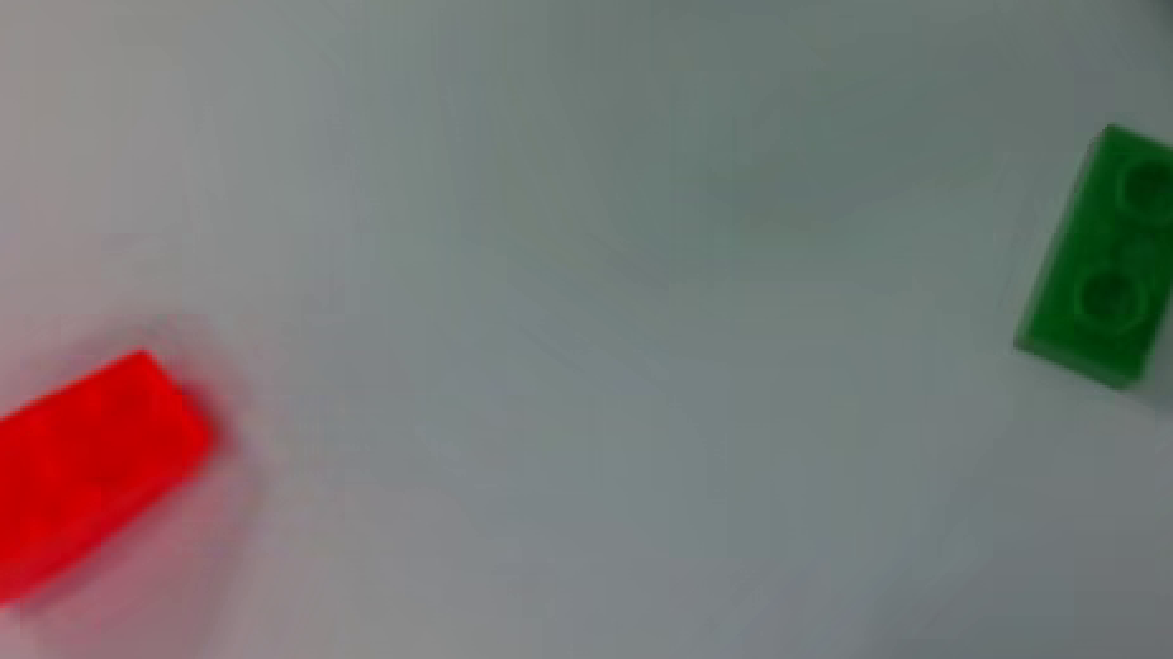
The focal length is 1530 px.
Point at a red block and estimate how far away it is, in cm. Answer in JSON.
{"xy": [24, 495], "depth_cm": 18.6}
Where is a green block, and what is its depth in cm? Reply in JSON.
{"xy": [1105, 287], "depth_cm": 20.5}
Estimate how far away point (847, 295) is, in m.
0.211
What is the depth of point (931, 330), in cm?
21.0
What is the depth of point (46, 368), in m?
0.207
